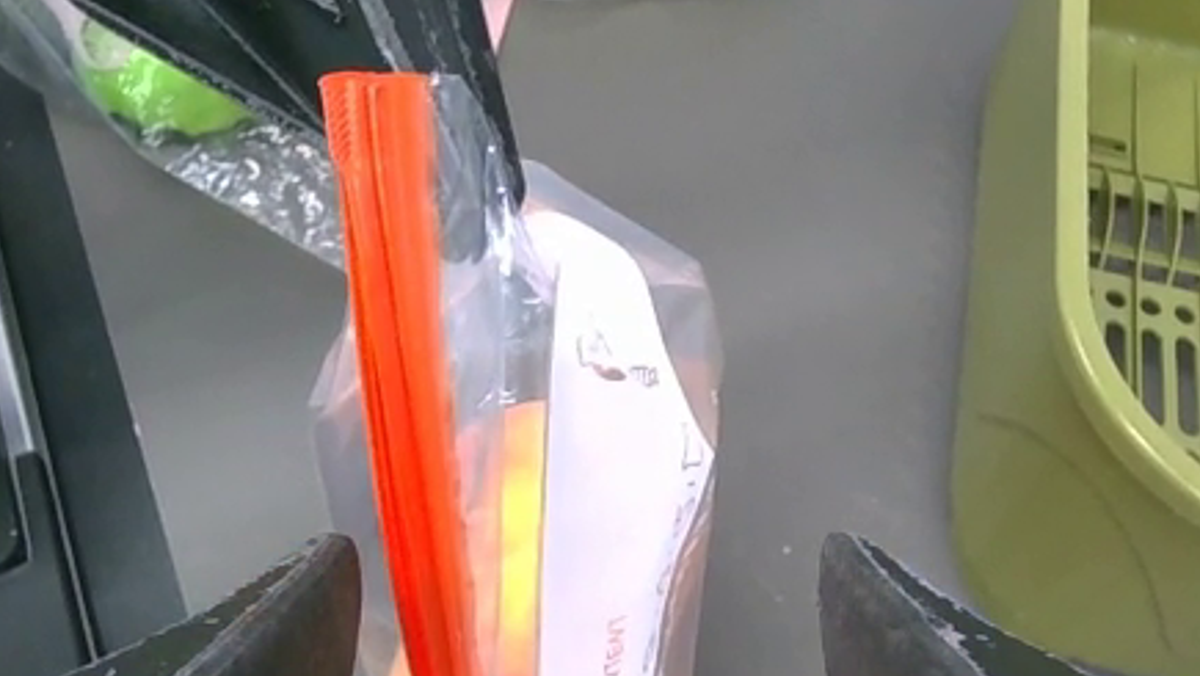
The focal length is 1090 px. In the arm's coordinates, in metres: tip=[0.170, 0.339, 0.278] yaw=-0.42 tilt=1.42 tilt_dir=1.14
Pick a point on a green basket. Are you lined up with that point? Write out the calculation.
Green basket: at (1162, 500)
Where the gripper would land if it went straight down: (570, 653)
Error right in the picture ≈ 0.164 m
Error up in the picture ≈ 0.070 m
Picture right, in the arm's axes = (cos(yaw), sin(yaw)) = (cos(-0.42), sin(-0.42)) = (0.913, -0.408)
Picture up, in the arm's axes = (-sin(yaw), cos(yaw)) = (0.408, 0.913)
Move = error right × picture right + error up × picture up = 0.164 × (0.913, -0.408) + 0.070 × (0.408, 0.913) = (0.178, -0.003) m
New position = tip + move = (0.170, 0.339) + (0.178, -0.003) = (0.348, 0.336) m
Distance to move = √(0.178² + (-0.003)²) = 0.178 m
Lined up (within 0.02 m)? 0.178 ≥ 0.02, so no
